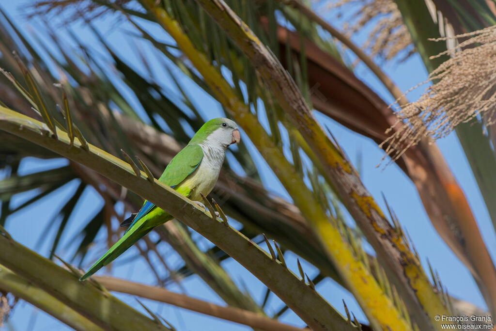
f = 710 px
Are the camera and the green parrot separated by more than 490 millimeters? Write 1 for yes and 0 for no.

1

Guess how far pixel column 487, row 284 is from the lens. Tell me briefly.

Estimated at 961 millimeters.

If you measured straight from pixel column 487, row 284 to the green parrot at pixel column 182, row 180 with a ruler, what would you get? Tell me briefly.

approx 438 millimeters

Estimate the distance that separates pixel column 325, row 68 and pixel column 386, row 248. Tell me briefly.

Straight line: 323 millimeters.

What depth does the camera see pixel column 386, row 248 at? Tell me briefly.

Around 898 millimeters.

